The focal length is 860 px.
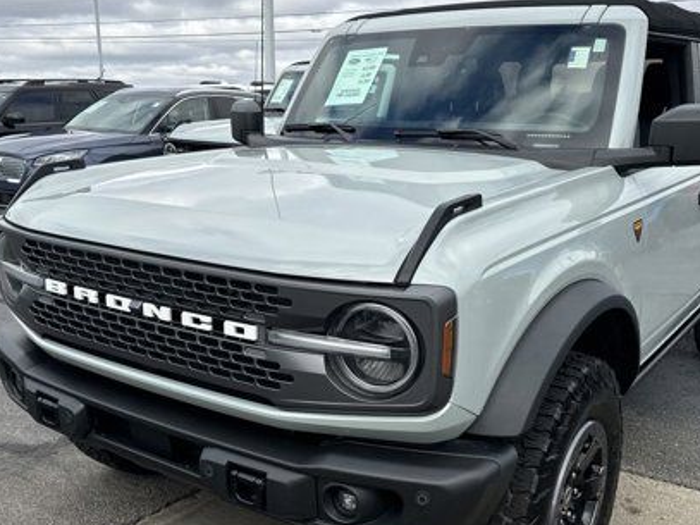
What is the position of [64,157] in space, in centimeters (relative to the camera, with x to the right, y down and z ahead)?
(-293, -107, 888)

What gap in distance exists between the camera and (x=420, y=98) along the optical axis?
3.54 metres

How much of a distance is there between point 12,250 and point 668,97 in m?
2.83

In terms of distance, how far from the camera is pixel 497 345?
6.98ft

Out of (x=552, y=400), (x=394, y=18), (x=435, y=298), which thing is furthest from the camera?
(x=394, y=18)

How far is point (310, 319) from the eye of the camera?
205cm

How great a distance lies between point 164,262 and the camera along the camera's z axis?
7.40ft

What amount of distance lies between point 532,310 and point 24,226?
1.63 meters

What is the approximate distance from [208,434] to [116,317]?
469 mm

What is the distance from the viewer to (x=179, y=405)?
245cm

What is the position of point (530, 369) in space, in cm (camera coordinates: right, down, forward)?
(46, 27, 217)

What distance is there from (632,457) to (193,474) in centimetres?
230

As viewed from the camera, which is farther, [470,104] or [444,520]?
[470,104]

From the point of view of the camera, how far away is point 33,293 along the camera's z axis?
110 inches

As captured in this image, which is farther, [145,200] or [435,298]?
[145,200]

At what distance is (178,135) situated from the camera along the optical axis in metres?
9.23

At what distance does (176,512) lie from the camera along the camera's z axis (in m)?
3.32

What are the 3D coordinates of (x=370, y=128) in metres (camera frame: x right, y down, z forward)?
(0.09, -0.55, 3.57)

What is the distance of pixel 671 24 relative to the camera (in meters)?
3.69

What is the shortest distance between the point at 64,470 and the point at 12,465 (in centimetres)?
25

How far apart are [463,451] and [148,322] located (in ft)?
3.09

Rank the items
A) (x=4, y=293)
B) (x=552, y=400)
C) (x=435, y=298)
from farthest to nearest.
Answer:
(x=4, y=293) > (x=552, y=400) > (x=435, y=298)

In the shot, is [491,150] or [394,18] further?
[394,18]
